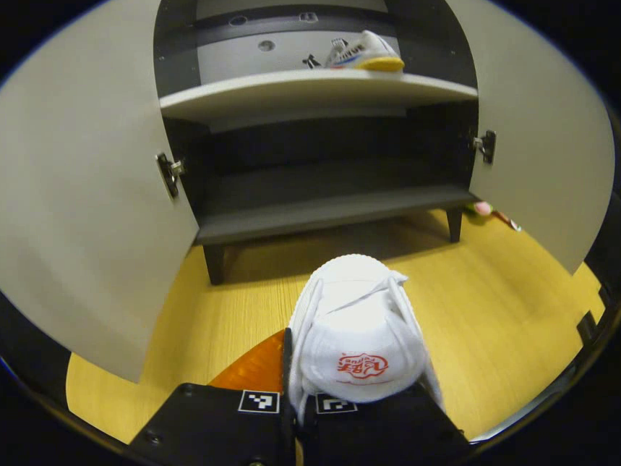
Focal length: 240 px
What is the true 3D distance from the spot at pixel [238, 218] to the spot at pixel [488, 224], in centimeters? Number only.
51.5
What is the distance between the camera and the spot at pixel [457, 125], in centimeters? Number only.
29.5
Could you check which is nearer to the camera, the spot at pixel [238, 218] or the spot at pixel [144, 173]?
spot at pixel [144, 173]
What's the front-to-back distance from the spot at pixel [389, 352] to the spot at pixel [488, 224], relative to the camera, in centimeters? Number only.
30.0
What distance is there between the spot at pixel [283, 274] and the spot at pixel [457, 125], in centimeters? Number only.
41.7
